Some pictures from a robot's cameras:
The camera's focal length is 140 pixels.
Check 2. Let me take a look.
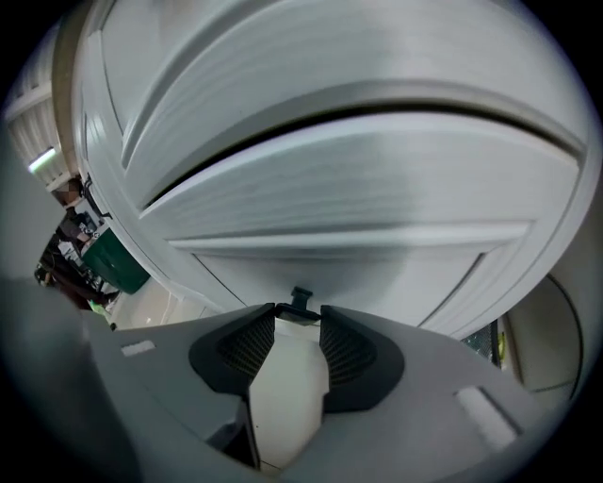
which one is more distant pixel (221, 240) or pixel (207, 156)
Pixel (221, 240).

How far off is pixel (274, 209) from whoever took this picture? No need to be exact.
About 6 centimetres.

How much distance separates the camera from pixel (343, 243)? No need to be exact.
About 6 centimetres.

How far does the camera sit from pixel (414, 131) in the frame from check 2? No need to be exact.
About 3 centimetres.

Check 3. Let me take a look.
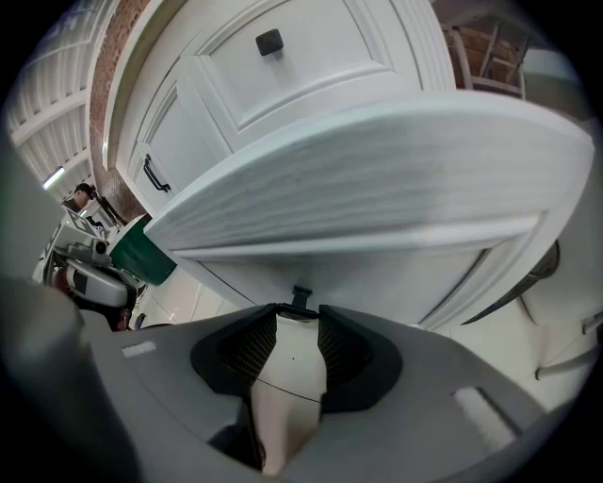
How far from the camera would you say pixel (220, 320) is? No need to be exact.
About 6 centimetres.

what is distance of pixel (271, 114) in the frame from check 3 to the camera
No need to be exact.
About 16 centimetres.

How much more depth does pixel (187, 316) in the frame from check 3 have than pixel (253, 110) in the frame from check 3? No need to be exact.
About 42 centimetres.

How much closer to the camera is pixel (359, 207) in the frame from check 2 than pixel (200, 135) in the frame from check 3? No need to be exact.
14 centimetres.

